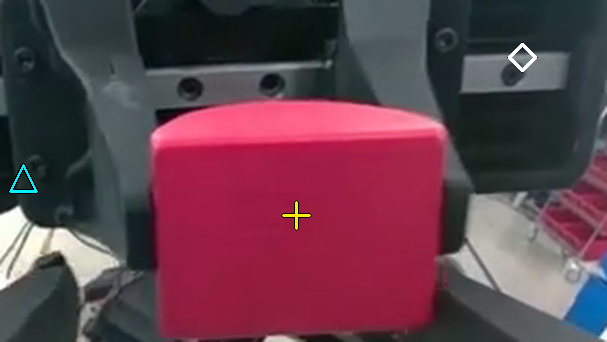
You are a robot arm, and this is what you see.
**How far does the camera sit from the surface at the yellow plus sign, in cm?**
8.8cm

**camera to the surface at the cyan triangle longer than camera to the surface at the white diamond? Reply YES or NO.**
NO

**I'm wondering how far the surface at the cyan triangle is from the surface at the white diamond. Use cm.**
12.2cm

